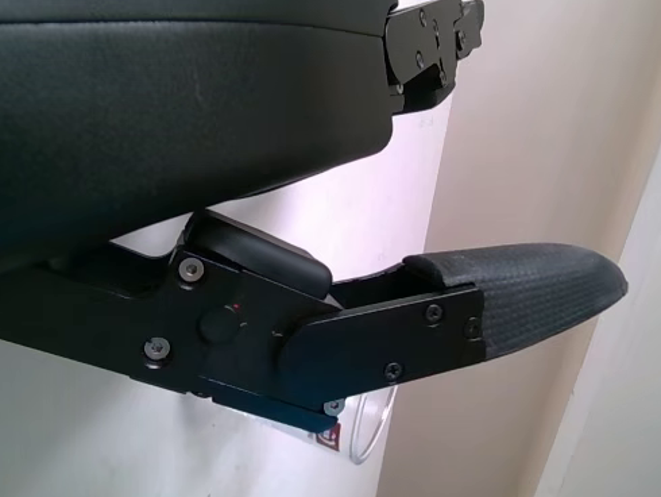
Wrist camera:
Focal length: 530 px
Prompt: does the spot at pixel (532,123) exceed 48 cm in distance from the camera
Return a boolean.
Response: true

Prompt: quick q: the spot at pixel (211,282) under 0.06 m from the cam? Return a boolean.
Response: false

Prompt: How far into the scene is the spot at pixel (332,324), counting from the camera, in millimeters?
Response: Maybe 103 mm.

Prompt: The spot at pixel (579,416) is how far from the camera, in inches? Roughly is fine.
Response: The depth is 29 in.

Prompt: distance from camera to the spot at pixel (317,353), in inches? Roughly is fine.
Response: I'd estimate 4 in.

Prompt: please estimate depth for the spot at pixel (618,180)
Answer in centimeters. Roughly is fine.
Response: The spot at pixel (618,180) sits about 68 cm away.

